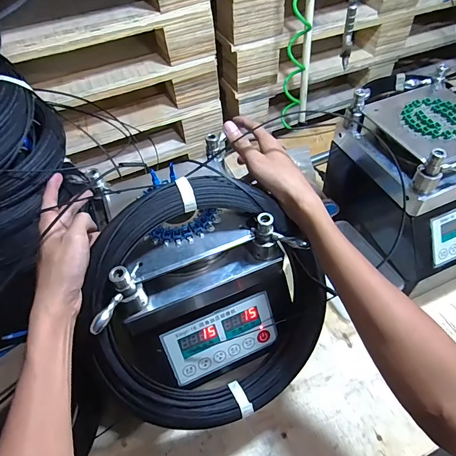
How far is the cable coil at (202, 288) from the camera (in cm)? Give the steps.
Edge pixels: (202, 176), (202, 429)
Real size ≈ 31.0 cm
Size in pixels = 429 − 176 = 253 px
Focal length ≈ 350 px
Depth = focal length × real size / size in pixels = 350 × 31.0 / 253 = 42.9 cm
